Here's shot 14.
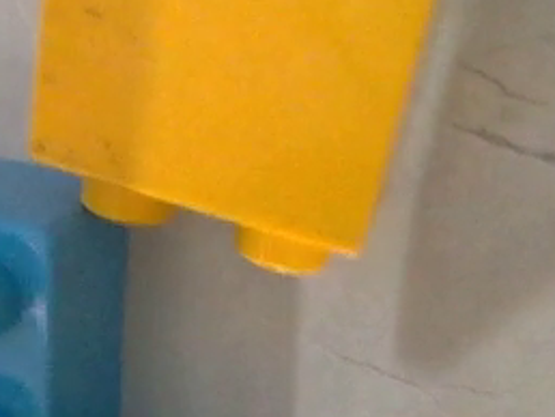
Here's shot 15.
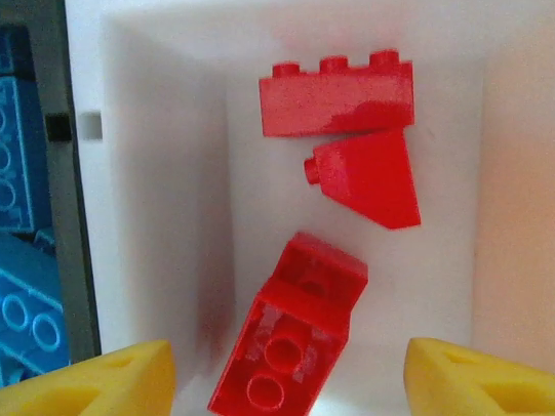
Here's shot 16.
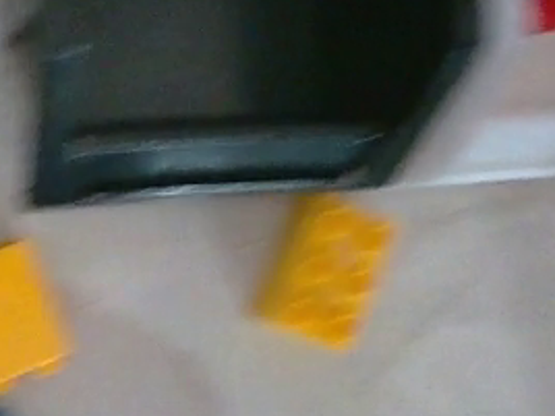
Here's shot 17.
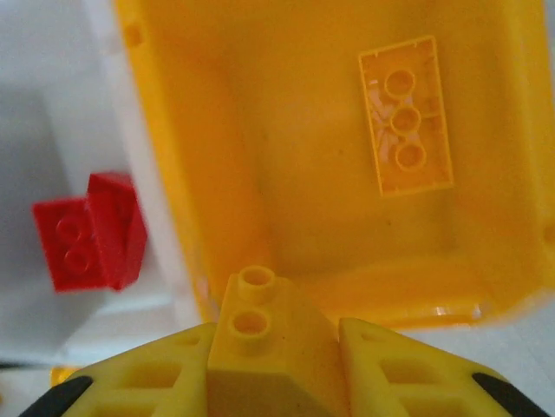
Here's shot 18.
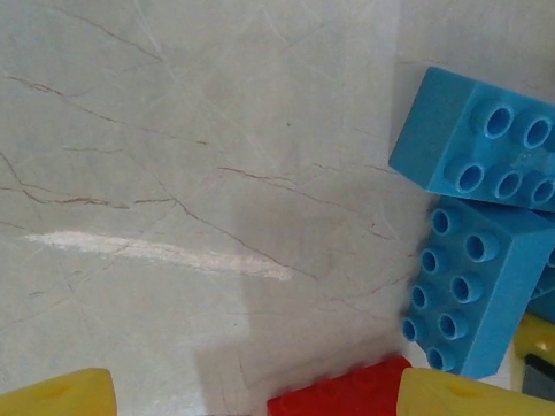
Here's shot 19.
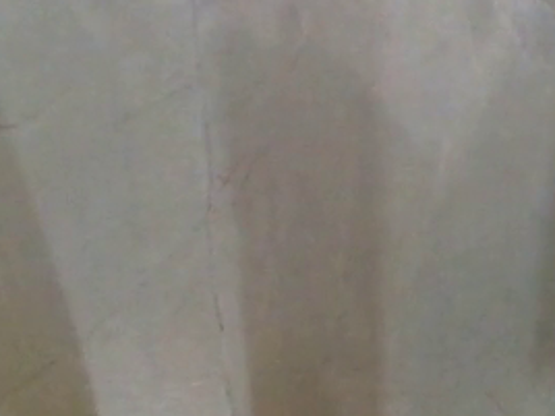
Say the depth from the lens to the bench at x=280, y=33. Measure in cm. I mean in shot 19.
7.9

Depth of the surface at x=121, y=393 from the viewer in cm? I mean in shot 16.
26.9

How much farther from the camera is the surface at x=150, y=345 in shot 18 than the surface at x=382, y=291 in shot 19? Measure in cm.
4.8

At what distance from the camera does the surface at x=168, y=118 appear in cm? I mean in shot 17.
11.7

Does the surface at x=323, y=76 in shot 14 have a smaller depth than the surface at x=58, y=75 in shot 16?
Yes

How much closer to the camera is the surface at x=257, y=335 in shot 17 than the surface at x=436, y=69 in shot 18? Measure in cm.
5.9

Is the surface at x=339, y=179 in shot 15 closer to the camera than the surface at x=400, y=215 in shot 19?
No

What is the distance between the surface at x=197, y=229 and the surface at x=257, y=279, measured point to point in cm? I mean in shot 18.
2.9

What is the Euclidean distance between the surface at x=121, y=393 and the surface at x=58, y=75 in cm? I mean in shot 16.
12.4

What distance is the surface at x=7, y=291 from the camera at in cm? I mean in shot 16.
23.6

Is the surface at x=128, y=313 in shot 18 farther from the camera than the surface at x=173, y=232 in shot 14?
Yes

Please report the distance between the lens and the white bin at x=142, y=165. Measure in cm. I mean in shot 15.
11.2

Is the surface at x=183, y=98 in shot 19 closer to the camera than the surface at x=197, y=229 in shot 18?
Yes

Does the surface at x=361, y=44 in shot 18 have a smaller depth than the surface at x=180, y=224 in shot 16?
Yes

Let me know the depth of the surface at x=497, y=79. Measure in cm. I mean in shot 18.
14.4

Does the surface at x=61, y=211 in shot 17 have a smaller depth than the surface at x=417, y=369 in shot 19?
No

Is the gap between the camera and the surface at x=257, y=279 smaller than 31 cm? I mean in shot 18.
Yes

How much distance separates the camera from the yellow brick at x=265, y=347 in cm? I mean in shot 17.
7.1

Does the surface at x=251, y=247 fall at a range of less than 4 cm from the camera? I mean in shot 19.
No

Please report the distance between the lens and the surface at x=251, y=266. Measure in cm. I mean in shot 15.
17.7

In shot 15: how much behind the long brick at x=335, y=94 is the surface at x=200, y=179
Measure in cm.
2.2

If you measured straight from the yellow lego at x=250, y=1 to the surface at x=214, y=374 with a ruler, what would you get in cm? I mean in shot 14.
4.5

